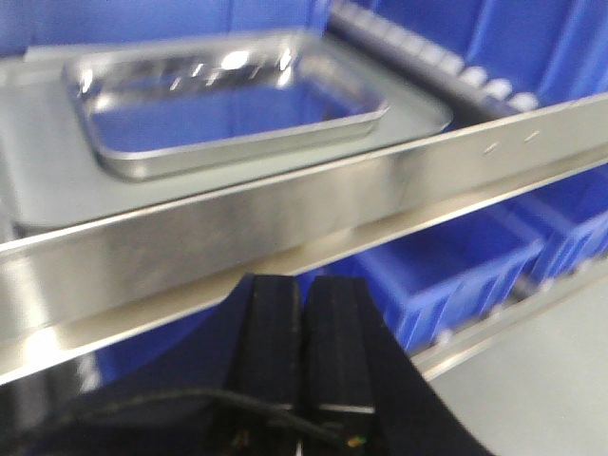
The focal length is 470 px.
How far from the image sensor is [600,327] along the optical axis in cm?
125.0

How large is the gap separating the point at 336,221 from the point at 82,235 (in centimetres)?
18.1

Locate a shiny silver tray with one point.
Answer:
(229, 105)

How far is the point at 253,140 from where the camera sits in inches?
13.43

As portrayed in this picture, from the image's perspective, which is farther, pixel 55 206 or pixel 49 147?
pixel 49 147

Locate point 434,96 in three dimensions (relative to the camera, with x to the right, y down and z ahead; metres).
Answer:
(0.146, -0.114, 0.486)

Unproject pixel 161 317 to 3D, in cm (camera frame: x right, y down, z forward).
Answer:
(-8.5, 7.1, 30.3)

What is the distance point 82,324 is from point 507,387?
3.716 ft

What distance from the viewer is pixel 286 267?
0.347 metres

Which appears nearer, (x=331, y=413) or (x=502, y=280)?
(x=331, y=413)

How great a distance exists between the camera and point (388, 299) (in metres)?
0.769

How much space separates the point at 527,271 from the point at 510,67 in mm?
569

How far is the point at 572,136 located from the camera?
1.598ft

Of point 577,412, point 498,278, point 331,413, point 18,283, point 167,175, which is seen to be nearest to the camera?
point 331,413

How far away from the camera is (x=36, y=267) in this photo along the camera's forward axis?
0.242 metres

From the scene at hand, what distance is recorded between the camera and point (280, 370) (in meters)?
0.081

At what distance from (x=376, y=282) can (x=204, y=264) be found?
0.524 meters

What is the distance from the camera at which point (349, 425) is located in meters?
0.072
